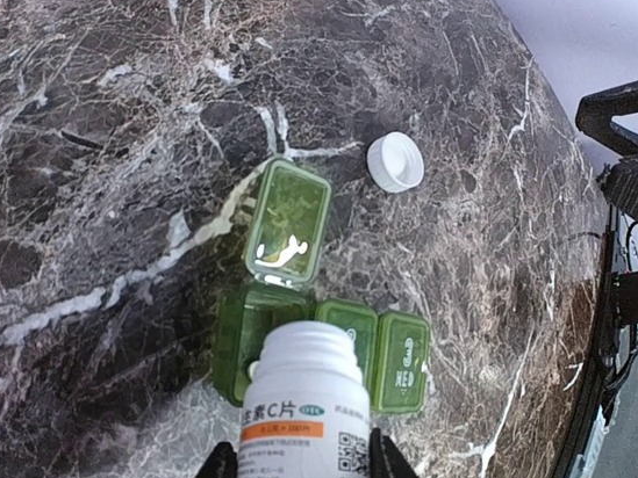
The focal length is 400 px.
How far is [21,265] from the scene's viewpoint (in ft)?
0.341

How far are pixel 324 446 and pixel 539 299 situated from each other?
26.9cm

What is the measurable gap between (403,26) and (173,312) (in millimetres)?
238

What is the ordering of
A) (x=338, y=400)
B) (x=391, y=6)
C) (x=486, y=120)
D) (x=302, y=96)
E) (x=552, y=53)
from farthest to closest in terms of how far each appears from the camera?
(x=552, y=53) → (x=486, y=120) → (x=391, y=6) → (x=302, y=96) → (x=338, y=400)

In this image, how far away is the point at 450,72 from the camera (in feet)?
0.878

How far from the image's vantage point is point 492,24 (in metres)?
0.349

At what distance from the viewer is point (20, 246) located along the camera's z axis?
0.344 feet

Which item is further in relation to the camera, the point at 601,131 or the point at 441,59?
the point at 441,59

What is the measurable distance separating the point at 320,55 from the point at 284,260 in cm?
12.1

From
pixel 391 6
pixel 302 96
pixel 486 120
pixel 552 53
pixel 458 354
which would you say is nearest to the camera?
pixel 302 96

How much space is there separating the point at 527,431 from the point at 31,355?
30.7 cm

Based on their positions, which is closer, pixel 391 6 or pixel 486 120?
pixel 391 6

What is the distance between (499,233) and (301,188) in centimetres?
17.8

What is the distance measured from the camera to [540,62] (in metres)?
0.452

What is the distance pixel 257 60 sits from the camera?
17.2 cm

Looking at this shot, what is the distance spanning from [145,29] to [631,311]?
0.510 metres

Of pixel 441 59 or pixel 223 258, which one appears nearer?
pixel 223 258

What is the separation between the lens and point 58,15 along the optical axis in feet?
0.397

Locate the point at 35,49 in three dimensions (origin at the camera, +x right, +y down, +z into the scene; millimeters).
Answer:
(-108, -75, 115)

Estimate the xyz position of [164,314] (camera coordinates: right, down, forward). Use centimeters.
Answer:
(-5.3, 2.6, 12.9)

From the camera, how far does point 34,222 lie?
0.356 ft

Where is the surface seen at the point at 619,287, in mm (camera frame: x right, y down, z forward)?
(352, 54, 372)

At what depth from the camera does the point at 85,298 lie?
11.5cm
